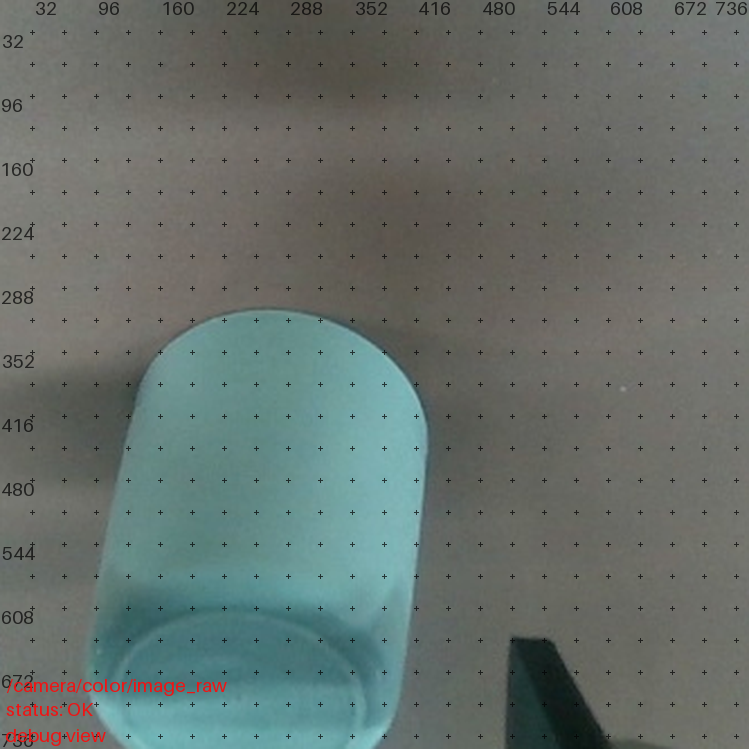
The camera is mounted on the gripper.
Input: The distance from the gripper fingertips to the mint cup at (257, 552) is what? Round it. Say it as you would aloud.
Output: Three centimetres
